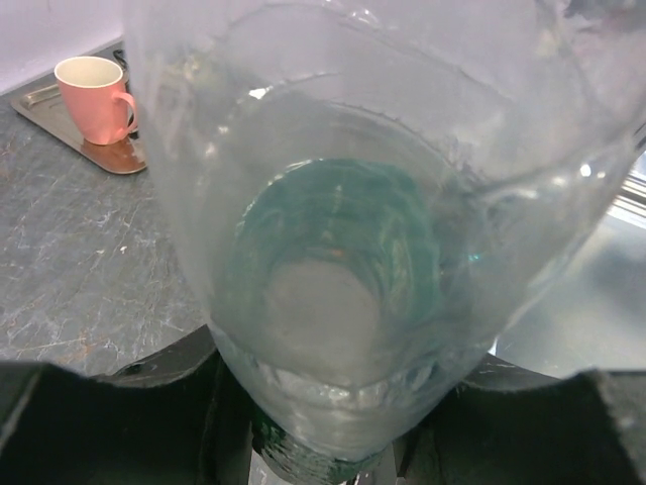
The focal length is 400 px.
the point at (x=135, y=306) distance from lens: 17.6 in
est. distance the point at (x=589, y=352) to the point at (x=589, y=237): 9.7 in
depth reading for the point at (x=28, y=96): 24.9 in
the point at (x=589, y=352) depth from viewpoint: 21.3 in
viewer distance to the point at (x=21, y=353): 15.4 in
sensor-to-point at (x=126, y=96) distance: 21.5 in
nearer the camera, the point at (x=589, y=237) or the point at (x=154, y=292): the point at (x=154, y=292)
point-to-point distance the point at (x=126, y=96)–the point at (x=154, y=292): 11.2 in
